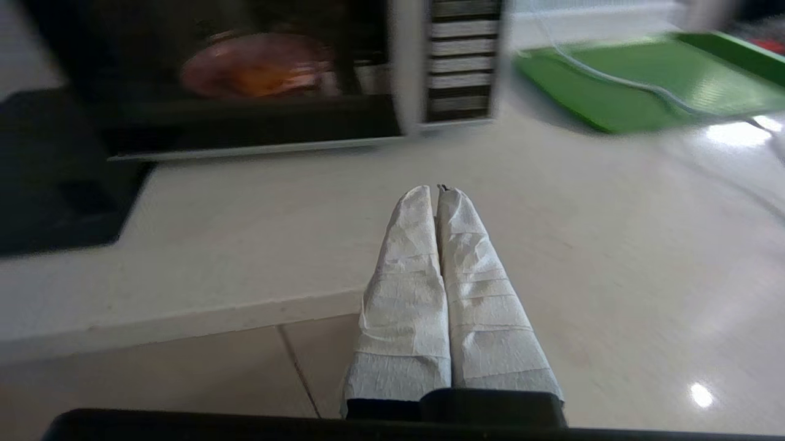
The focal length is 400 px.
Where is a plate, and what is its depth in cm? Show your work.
Position in the image: (257, 64)
Endpoints: (180, 72), (329, 59)
Apparent span = sqrt((329 - 180)^2 + (72 - 59)^2) = 150 px
Real span ≈ 15.9 cm
Depth = focal length * real span / apparent span = 400 * 15.9 / 150 = 42.4 cm
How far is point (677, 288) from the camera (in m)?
0.371
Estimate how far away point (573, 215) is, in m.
0.447
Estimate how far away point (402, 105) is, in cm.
45.4
